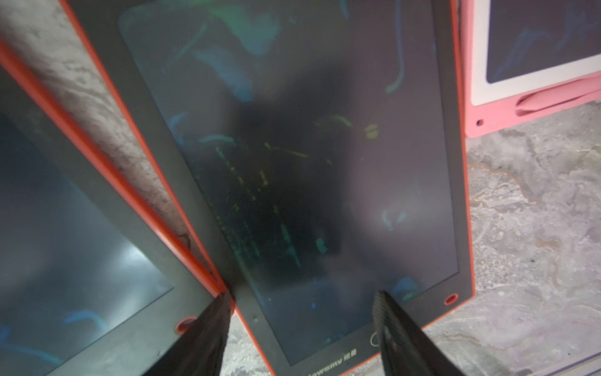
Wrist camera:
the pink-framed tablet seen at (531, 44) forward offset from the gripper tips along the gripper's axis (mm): 66
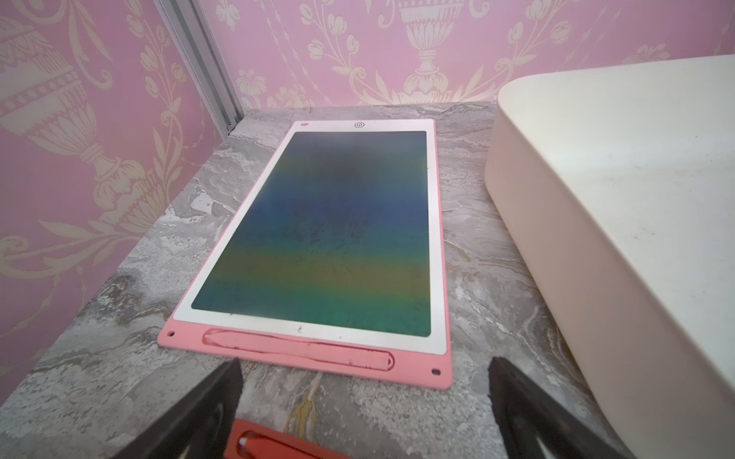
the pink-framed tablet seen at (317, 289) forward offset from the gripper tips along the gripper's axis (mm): 83
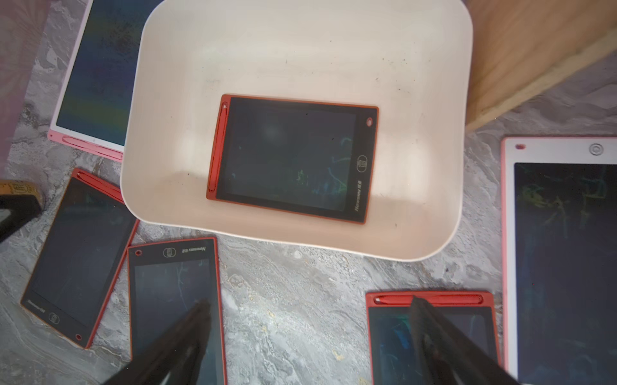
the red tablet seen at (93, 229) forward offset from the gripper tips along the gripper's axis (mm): 209
